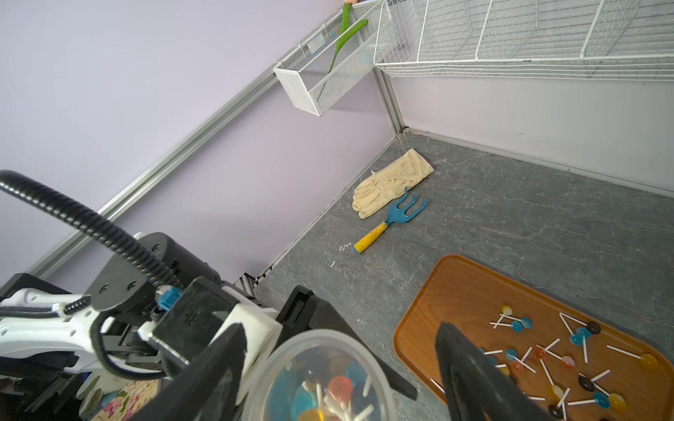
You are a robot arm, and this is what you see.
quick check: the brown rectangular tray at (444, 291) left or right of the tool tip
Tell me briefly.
Confirmed: right.
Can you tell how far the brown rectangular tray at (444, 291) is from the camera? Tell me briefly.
Depth: 46.1cm.
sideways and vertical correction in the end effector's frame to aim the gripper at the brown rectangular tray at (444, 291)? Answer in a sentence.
Move the gripper 20.4cm right and 25.9cm down.
